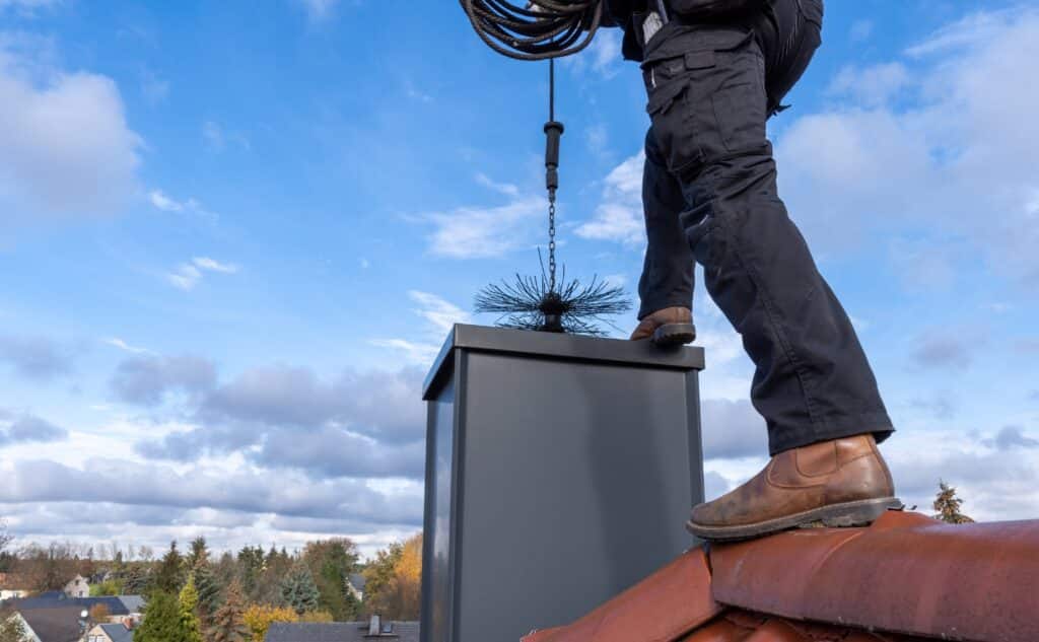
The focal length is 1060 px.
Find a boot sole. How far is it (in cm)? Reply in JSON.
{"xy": [805, 520], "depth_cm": 146.7}
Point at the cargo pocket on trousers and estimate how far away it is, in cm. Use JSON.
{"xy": [674, 126], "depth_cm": 172.9}
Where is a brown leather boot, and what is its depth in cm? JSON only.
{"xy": [805, 493], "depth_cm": 148.4}
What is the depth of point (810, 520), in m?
1.467
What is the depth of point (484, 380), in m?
2.283
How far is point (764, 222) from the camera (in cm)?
160.9
